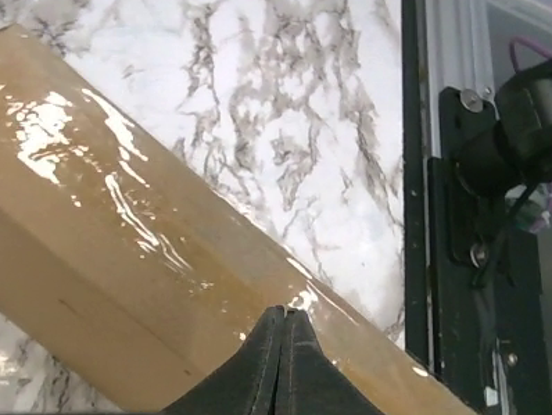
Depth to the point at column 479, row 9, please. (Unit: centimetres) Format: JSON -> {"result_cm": 67}
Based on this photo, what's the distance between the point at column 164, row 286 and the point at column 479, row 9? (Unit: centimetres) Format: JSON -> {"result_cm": 62}
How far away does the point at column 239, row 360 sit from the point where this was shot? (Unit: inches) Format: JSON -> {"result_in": 4}
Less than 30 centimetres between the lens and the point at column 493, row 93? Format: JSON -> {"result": false}
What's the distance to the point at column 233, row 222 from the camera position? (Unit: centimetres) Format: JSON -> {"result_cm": 21}
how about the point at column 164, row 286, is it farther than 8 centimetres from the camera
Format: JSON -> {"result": true}
